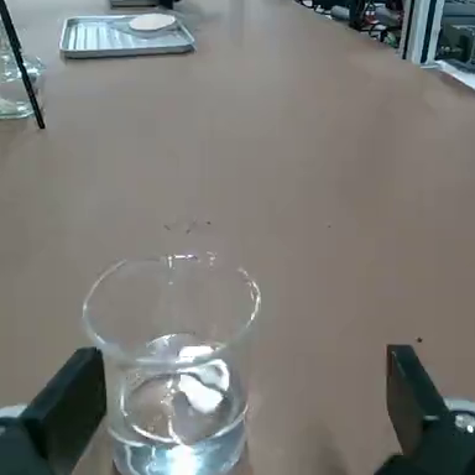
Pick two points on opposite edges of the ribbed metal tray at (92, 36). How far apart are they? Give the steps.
Real size ≈ 20.4 cm
Opposite edges: (60, 38), (189, 34)
Size in the image = sqrt((189 - 60)^2 + (38 - 34)^2) = 129 px
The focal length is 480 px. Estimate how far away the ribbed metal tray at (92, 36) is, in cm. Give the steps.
Depth = focal length * real size / size in the image = 480 * 20.4 / 129 = 75.9 cm
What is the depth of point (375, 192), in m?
0.375
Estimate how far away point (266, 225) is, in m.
0.330
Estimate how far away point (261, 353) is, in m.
0.232
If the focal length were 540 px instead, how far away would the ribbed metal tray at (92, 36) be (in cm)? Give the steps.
Depth = focal length * real size / size in the image = 540 * 20.4 / 129 = 85.4 cm
